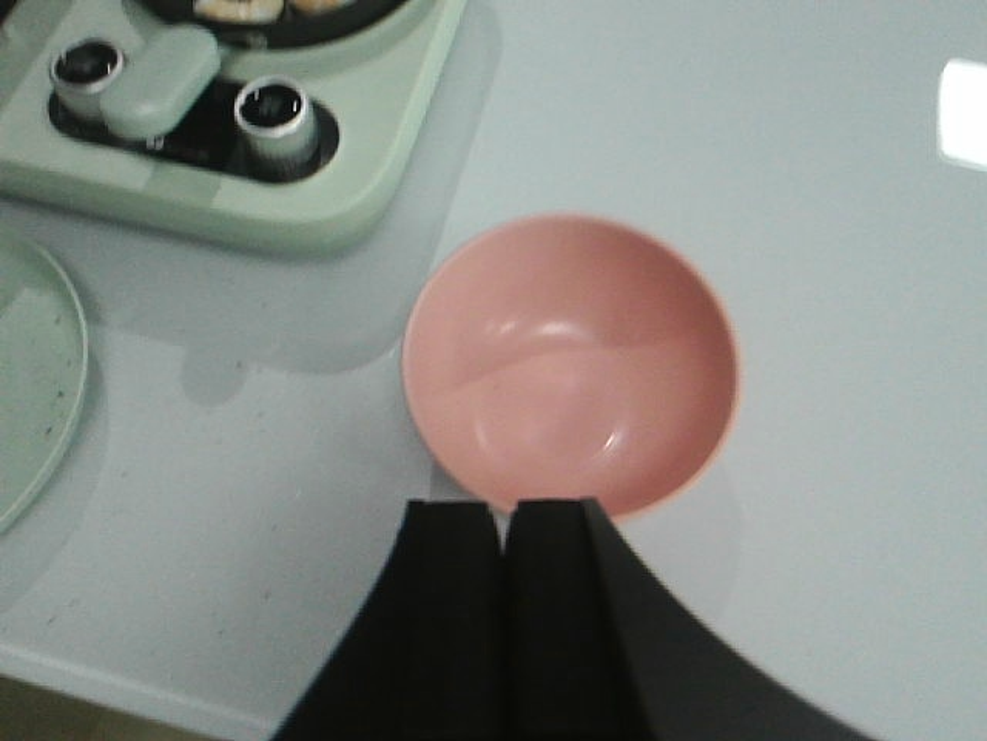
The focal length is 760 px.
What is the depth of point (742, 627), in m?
0.31
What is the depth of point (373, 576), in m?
0.32
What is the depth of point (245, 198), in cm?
33.1
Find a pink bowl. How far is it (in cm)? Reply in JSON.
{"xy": [571, 358], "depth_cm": 33.9}
